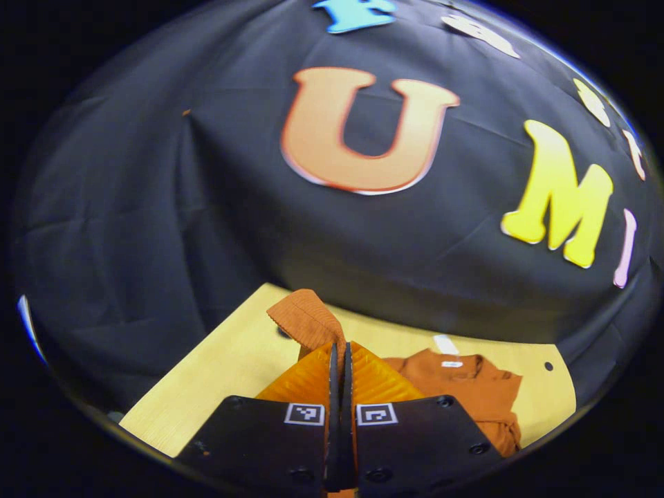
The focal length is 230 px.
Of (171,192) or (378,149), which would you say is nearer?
(378,149)

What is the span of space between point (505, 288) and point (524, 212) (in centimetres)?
20.0

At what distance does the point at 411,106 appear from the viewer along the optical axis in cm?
31.5

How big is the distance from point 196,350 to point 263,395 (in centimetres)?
38.6

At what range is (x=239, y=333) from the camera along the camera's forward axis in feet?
1.334

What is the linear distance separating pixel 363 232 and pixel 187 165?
483 mm

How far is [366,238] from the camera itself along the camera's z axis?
0.430 m

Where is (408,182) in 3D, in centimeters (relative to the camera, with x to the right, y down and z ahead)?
(13.7, -13.9, 36.8)

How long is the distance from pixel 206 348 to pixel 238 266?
0.955ft

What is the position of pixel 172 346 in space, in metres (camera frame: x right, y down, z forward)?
(-0.564, 0.377, 0.550)

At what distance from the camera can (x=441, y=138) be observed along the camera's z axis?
0.323 metres

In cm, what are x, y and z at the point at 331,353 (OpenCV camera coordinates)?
(-0.1, 6.9, 11.6)

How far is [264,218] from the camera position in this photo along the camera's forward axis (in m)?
0.481

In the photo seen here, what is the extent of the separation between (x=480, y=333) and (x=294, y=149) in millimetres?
680

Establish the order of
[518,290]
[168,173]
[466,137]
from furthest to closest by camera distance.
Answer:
1. [168,173]
2. [518,290]
3. [466,137]

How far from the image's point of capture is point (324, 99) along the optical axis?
0.347 metres

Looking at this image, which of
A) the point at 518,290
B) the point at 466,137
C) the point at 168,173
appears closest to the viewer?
the point at 466,137

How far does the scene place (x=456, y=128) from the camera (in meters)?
0.307

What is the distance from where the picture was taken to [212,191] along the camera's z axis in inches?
19.11

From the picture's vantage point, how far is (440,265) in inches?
16.10

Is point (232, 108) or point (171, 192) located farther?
point (171, 192)

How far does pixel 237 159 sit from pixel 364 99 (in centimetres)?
30.0
